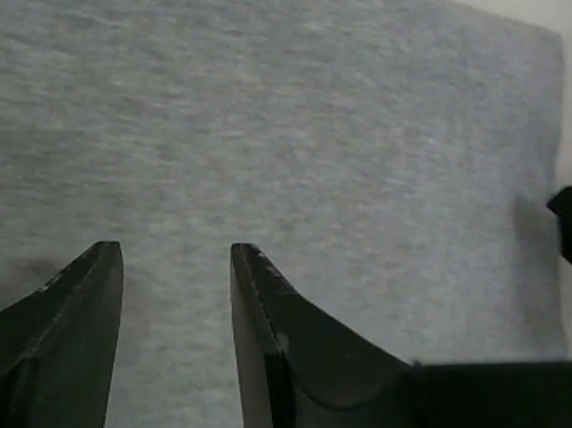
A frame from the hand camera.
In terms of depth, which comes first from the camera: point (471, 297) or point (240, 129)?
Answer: point (240, 129)
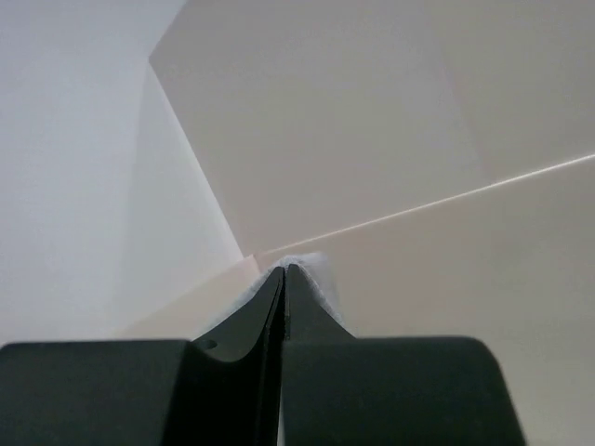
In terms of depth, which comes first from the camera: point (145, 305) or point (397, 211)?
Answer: point (397, 211)
